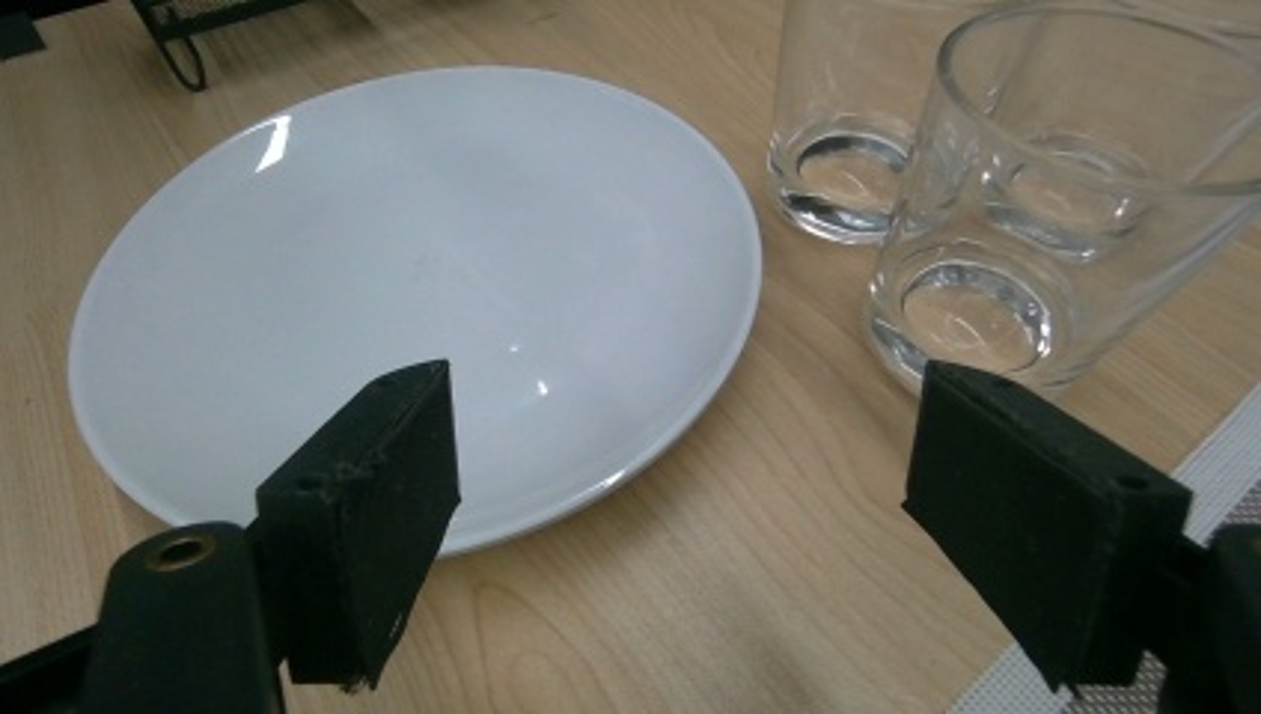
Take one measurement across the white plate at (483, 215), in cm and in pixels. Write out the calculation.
Actual size ≈ 19.4 cm
Edges: (100, 269), (744, 338)
Size in the image = sqrt((744 - 100)^2 + (338 - 269)^2) = 648 px
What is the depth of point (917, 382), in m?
0.19
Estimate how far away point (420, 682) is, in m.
0.15
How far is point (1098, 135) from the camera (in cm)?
18.3
